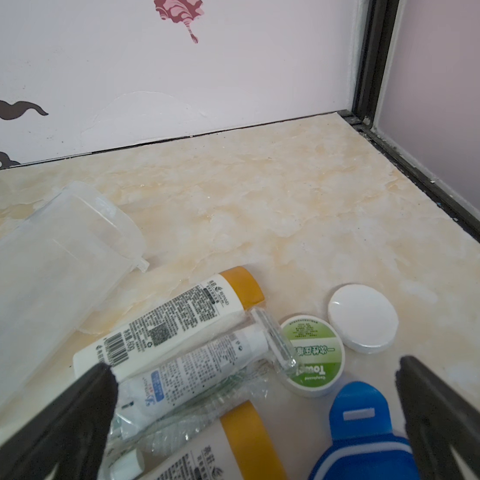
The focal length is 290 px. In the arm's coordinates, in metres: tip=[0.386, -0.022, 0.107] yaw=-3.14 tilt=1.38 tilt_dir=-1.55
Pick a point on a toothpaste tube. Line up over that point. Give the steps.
Toothpaste tube: at (192, 376)
Spot straight below the gripper: (267, 455)
Error right in the image: about -0.040 m
Error up in the image: about 0.031 m
Image right, in the arm's axes = (cos(yaw), sin(yaw)) = (cos(-3.14), sin(-3.14)) = (-1.000, -0.002)
Image up, in the arm's axes = (-sin(yaw), cos(yaw)) = (0.002, -1.000)
Move = error right * image right + error up * image up = -0.040 * (-1.000, -0.002) + 0.031 * (0.002, -1.000) = (0.040, -0.031) m
Target = tip + move = (0.386, -0.022) + (0.040, -0.031) = (0.426, -0.053) m
Distance to move = sqrt(0.040^2 + (-0.031)^2) = 0.051 m
Lined up to begin with (within 0.02 m)? 0.051 >= 0.02, so no
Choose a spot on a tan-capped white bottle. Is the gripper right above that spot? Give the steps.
Tan-capped white bottle: at (166, 325)
Spot straight below the gripper: (267, 455)
Error right in the image: about -0.064 m
Error up in the image: about 0.062 m
Image right, in the arm's axes = (cos(yaw), sin(yaw)) = (cos(-3.14), sin(-3.14)) = (-1.000, -0.002)
Image up, in the arm's axes = (-sin(yaw), cos(yaw)) = (0.002, -1.000)
Move = error right * image right + error up * image up = -0.064 * (-1.000, -0.002) + 0.062 * (0.002, -1.000) = (0.064, -0.062) m
Target = tip + move = (0.386, -0.022) + (0.064, -0.062) = (0.450, -0.084) m
Distance to move = sqrt(0.064^2 + (-0.062)^2) = 0.089 m
Lined up (within 0.02 m)? 0.089 >= 0.02, so no
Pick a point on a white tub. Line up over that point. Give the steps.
White tub: at (363, 316)
Spot straight below the gripper: (267, 455)
Error right in the image: about 0.068 m
Error up in the image: about 0.075 m
Image right, in the arm's axes = (cos(yaw), sin(yaw)) = (cos(-3.14), sin(-3.14)) = (-1.000, -0.002)
Image up, in the arm's axes = (-sin(yaw), cos(yaw)) = (0.002, -1.000)
Move = error right * image right + error up * image up = 0.068 * (-1.000, -0.002) + 0.075 * (0.002, -1.000) = (-0.068, -0.075) m
Target = tip + move = (0.386, -0.022) + (-0.068, -0.075) = (0.318, -0.097) m
Distance to move = sqrt((-0.068)^2 + (-0.075)^2) = 0.101 m
Lined up to begin with (within 0.02 m)? 0.101 >= 0.02, so no
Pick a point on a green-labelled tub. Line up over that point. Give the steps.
Green-labelled tub: at (313, 358)
Spot straight below the gripper: (267, 455)
Error right in the image: about 0.030 m
Error up in the image: about 0.048 m
Image right, in the arm's axes = (cos(yaw), sin(yaw)) = (cos(-3.14), sin(-3.14)) = (-1.000, -0.002)
Image up, in the arm's axes = (-sin(yaw), cos(yaw)) = (0.002, -1.000)
Move = error right * image right + error up * image up = 0.030 * (-1.000, -0.002) + 0.048 * (0.002, -1.000) = (-0.030, -0.048) m
Target = tip + move = (0.386, -0.022) + (-0.030, -0.048) = (0.356, -0.070) m
Distance to move = sqrt((-0.030)^2 + (-0.048)^2) = 0.057 m
Lined up to begin with (within 0.02 m)? 0.057 >= 0.02, so no
